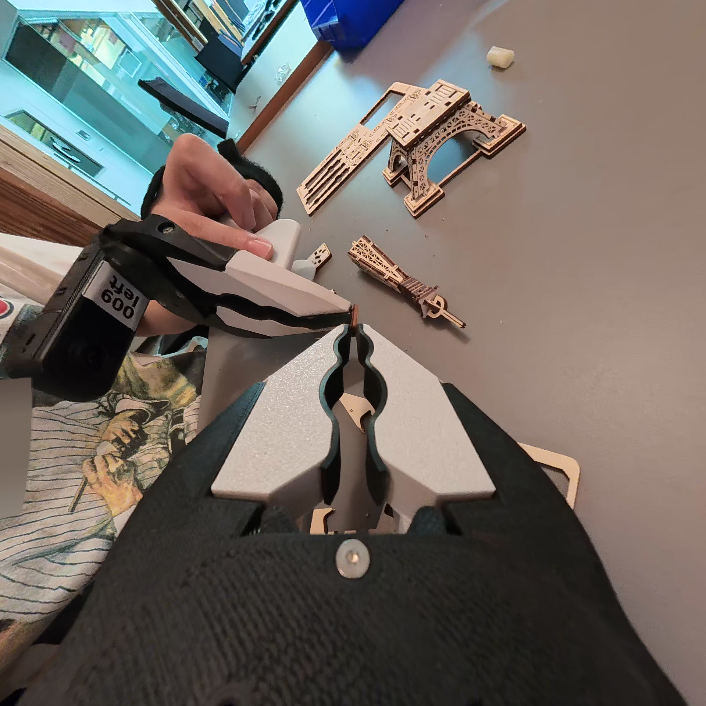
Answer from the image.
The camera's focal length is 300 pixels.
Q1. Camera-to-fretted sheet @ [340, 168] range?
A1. 33.9 cm

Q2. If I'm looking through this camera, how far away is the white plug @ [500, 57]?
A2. 22.6 cm

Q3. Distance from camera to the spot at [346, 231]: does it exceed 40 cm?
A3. No

